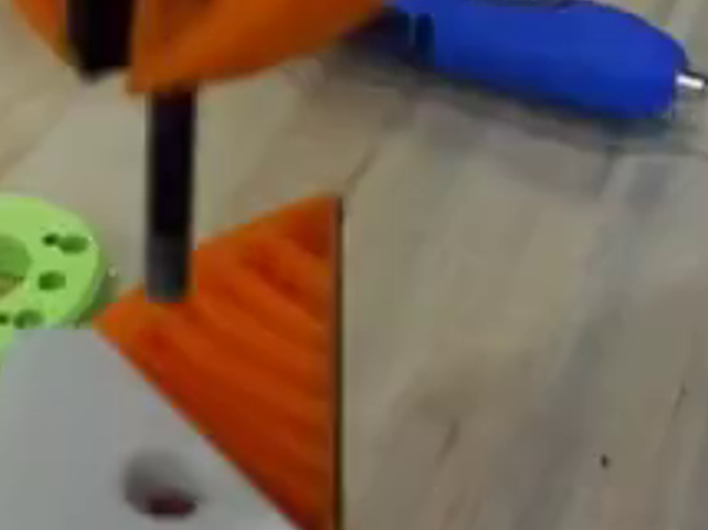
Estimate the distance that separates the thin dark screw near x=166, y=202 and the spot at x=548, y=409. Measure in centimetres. 26.9 cm
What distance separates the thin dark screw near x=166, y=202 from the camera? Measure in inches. 5.2 in
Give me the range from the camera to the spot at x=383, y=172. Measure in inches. 18.9 in
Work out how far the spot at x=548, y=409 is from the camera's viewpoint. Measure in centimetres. 38.4 cm
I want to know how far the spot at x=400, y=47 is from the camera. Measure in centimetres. 52.2 cm
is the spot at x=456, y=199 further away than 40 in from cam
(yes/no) no
